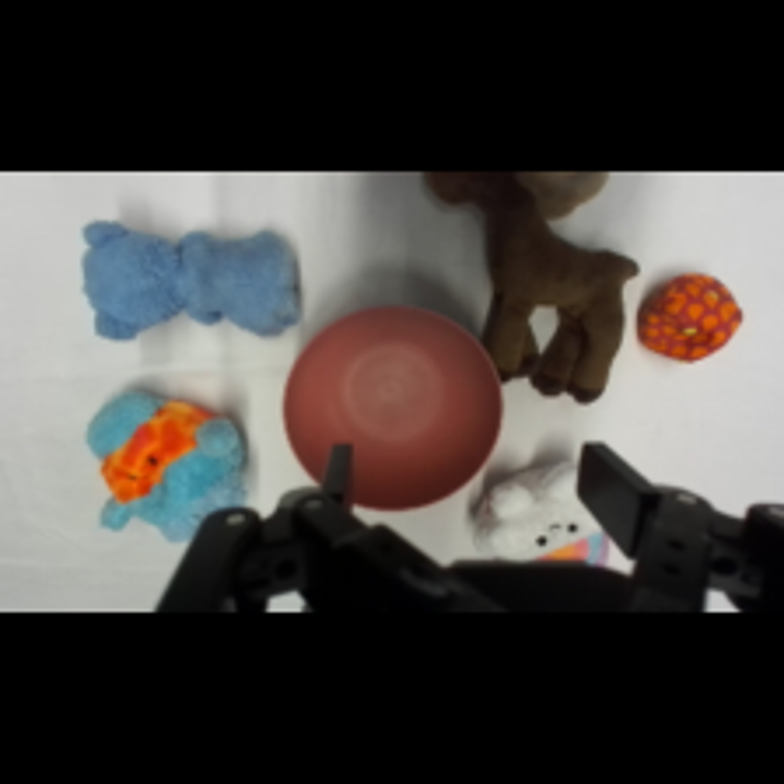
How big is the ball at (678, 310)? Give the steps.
Real size ≈ 6.7 cm
Edges: (654, 287), (716, 348)
Size in pixels = √((716 - 654)² + (348 - 287)²) = 87 px
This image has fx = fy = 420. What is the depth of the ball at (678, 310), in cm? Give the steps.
Distance from the camera = focal length · real size / size in pixels = 420 · 6.7 / 87 = 32.3 cm
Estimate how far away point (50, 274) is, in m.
0.360
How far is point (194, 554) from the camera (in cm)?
8.9
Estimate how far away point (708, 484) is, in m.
0.429
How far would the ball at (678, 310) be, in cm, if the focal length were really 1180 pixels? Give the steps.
Distance from the camera = focal length · real size / size in pixels = 1180 · 6.7 / 87 = 90.9 cm
